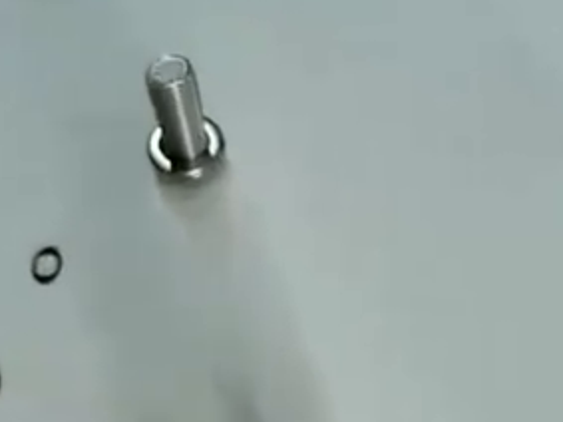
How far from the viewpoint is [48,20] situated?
0.264 m

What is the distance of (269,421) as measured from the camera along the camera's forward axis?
15.7cm

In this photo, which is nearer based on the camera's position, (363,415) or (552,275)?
(363,415)

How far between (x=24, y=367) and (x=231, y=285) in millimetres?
105

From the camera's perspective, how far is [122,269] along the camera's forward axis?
0.598 feet

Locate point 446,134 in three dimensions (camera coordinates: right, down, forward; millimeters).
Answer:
(94, -48, 230)

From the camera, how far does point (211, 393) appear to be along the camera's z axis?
16.1cm

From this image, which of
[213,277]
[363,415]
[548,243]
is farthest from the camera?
[548,243]

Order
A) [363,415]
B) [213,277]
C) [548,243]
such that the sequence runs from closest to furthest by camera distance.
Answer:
[363,415]
[213,277]
[548,243]

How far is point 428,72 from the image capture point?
0.252m

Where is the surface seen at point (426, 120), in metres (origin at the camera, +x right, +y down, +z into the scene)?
(0.083, -0.056, 0.233)

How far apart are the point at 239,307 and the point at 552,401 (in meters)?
0.165

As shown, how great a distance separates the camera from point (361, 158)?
216mm

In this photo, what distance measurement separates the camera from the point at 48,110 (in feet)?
0.734

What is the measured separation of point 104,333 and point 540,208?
9.49 inches

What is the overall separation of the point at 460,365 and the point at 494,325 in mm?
28

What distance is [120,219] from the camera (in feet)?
0.634

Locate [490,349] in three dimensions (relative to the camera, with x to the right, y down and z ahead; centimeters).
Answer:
(10.1, 6.0, 17.7)

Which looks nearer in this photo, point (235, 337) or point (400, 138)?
point (235, 337)

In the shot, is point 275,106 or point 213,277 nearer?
point 213,277

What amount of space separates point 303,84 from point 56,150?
142 mm

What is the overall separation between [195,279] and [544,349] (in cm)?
17.7

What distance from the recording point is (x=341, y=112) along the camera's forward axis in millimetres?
229
